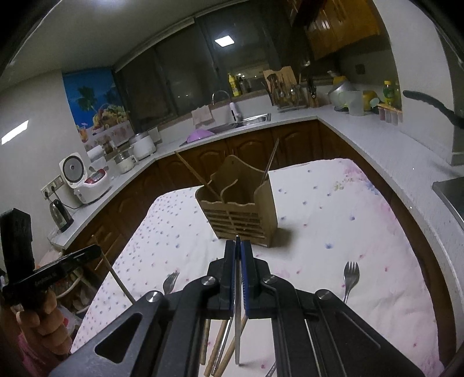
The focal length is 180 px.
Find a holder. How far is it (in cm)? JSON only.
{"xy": [240, 211], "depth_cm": 34.0}
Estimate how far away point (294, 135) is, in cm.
118.8
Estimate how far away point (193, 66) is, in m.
1.597
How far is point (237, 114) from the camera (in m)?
1.553
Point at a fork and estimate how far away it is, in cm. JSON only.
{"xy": [350, 277], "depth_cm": 23.9}
